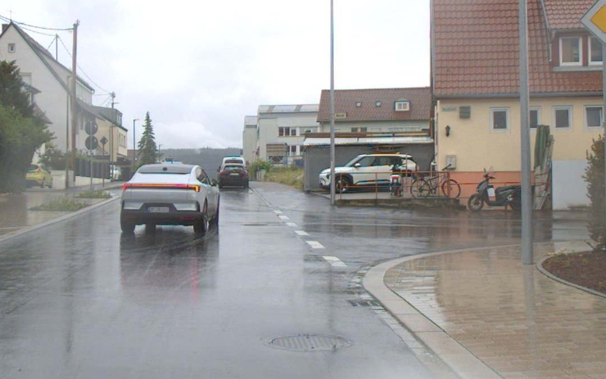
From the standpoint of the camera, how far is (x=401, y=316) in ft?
31.3

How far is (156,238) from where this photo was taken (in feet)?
66.4

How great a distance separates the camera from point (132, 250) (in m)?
20.3

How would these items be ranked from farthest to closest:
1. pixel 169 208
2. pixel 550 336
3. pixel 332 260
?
pixel 169 208
pixel 332 260
pixel 550 336

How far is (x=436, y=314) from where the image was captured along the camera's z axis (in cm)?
959

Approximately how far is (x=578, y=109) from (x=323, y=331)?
2554 cm

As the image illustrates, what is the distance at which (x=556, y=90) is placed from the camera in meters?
32.2

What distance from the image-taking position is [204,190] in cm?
2087

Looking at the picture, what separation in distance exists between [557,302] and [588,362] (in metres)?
2.88

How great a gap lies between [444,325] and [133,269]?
493 inches

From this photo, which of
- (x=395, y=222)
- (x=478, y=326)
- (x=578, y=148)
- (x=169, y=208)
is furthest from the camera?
(x=395, y=222)

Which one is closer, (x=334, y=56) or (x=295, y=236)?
(x=295, y=236)

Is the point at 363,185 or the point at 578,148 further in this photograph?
the point at 363,185

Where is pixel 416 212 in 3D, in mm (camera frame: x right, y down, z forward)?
(3925, 766, 31952)

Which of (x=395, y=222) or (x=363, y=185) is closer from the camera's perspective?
(x=395, y=222)

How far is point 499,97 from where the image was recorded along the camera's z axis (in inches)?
1280

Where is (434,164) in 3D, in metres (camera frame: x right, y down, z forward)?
(5.11, -0.94, 35.88)

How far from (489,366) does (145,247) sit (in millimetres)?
14110

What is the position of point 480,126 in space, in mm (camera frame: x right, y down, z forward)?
(6302, -2155, 32852)

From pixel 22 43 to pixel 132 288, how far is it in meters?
60.0

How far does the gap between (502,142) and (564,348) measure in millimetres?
25783

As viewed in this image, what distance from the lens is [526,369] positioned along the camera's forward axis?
22.5 feet

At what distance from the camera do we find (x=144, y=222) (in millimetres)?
20346
